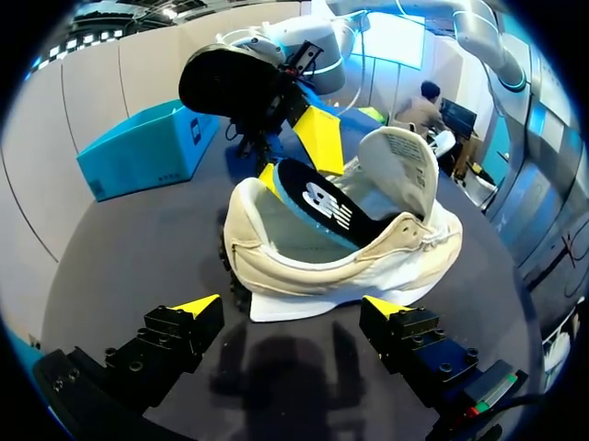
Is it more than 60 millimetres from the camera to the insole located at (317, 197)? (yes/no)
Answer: yes
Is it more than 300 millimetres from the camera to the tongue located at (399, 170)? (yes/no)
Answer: no
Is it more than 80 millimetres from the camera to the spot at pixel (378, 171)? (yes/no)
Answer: yes
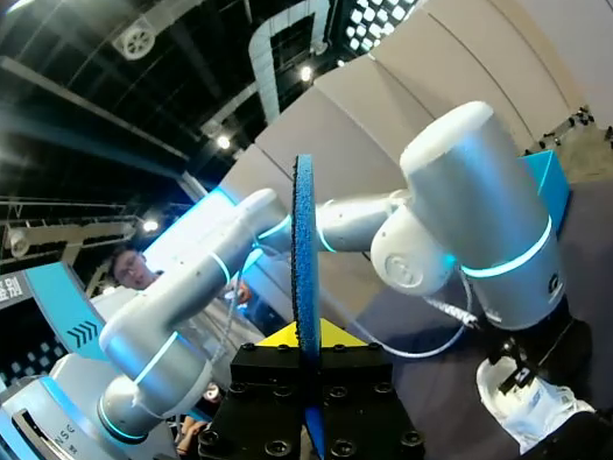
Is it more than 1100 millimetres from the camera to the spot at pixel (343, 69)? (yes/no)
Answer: yes
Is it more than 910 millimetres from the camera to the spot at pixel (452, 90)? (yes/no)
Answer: yes
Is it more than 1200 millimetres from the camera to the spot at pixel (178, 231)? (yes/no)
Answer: yes
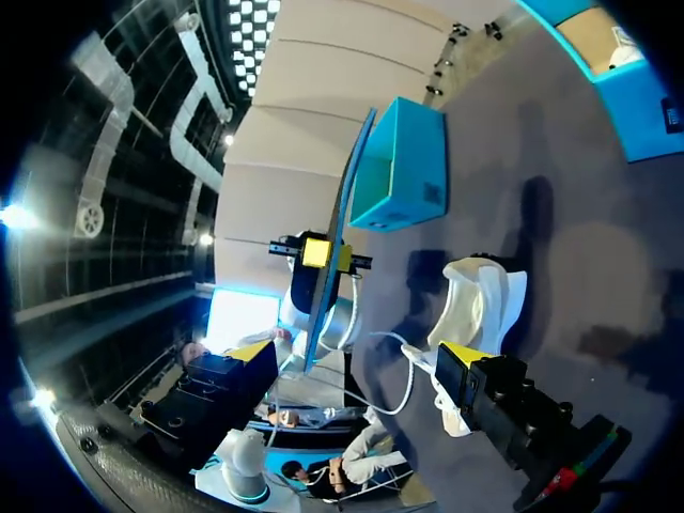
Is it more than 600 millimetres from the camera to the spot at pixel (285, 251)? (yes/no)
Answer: no
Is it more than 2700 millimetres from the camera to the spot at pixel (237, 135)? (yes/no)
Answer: no
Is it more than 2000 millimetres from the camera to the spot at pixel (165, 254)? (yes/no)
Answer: yes
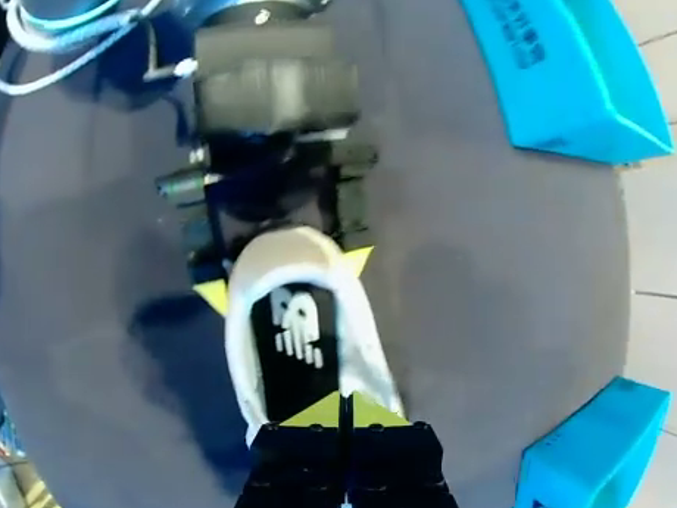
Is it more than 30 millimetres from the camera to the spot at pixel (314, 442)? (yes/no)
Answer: yes
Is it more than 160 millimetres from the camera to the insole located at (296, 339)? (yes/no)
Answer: yes
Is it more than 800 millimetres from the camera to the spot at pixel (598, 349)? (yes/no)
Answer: no
